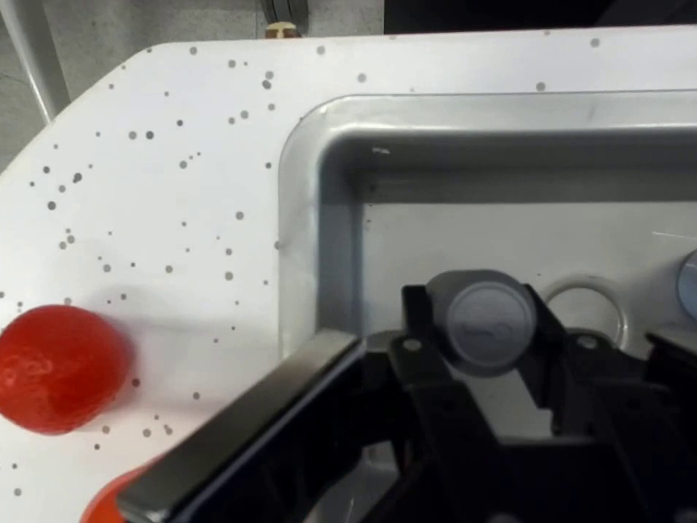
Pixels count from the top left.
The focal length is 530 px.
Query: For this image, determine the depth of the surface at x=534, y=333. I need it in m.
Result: about 0.145m
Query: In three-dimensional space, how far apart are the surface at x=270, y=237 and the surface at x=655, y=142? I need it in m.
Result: about 0.143m
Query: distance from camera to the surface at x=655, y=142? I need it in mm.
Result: about 184mm
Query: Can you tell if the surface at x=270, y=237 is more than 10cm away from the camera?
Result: yes
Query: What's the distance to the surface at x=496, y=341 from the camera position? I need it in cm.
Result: about 14.5cm
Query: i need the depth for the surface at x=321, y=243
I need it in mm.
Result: about 198mm
